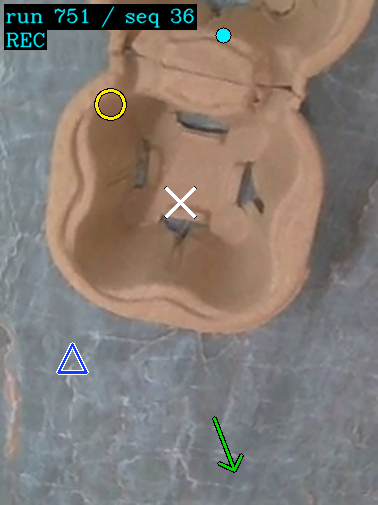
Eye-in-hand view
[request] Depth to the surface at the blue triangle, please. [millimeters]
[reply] 370 mm
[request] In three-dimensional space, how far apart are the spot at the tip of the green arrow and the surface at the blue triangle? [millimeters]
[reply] 105 mm
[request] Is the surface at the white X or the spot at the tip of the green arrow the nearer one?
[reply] the surface at the white X
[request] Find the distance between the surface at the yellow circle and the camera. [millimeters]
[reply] 279 mm
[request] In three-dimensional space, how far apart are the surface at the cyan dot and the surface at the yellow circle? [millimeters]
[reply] 51 mm
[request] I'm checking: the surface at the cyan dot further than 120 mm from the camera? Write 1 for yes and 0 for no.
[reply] 1
